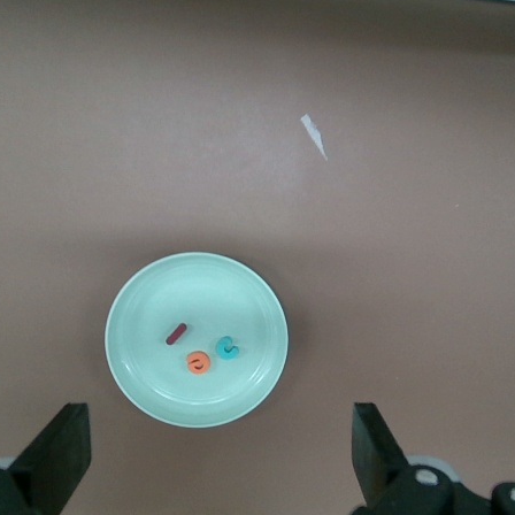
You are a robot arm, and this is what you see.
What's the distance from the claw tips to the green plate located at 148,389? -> Around 365 mm
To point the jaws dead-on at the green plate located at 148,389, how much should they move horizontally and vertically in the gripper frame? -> 105 mm to the left, then 130 mm down
